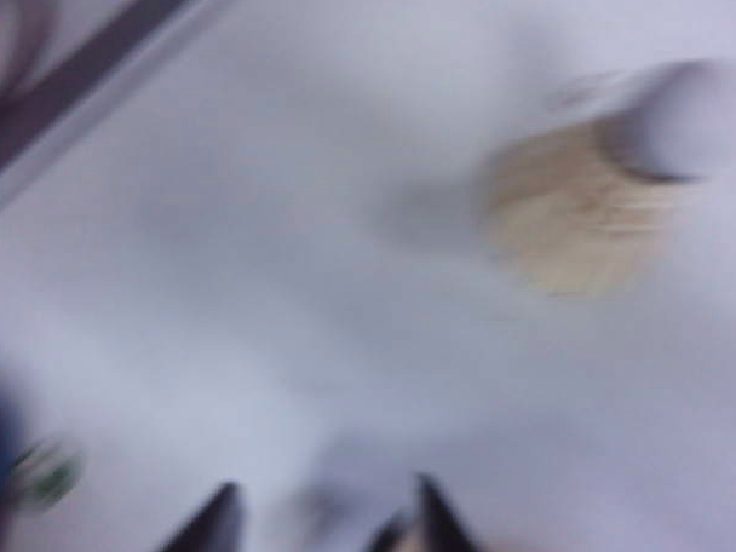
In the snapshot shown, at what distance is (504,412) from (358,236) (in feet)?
0.25

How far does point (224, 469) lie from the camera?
6.75 inches

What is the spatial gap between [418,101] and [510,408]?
11.7 cm

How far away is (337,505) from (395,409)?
0.03 meters

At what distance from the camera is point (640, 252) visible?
0.658 ft

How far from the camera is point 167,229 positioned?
0.614ft

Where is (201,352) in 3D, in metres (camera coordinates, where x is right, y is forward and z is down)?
(-0.054, 0.179, 0.025)

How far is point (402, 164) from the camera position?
20.0 centimetres

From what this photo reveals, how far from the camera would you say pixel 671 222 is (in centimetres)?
20.5

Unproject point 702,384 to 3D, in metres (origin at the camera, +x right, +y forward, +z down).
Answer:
(0.118, 0.191, 0.038)

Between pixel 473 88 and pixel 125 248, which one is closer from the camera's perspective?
pixel 125 248

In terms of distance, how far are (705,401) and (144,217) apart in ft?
0.67

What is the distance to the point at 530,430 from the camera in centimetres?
18.2

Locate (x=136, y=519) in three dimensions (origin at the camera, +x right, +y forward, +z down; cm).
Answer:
(-6.9, 16.6, 7.2)

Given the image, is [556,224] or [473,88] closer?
[556,224]

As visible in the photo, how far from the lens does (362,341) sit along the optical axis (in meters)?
0.18

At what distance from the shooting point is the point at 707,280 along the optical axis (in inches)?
7.89

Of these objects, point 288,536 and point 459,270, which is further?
point 459,270

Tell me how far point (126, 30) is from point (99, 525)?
16.2 centimetres

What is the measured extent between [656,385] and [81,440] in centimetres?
18.8

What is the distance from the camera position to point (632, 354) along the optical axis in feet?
0.63
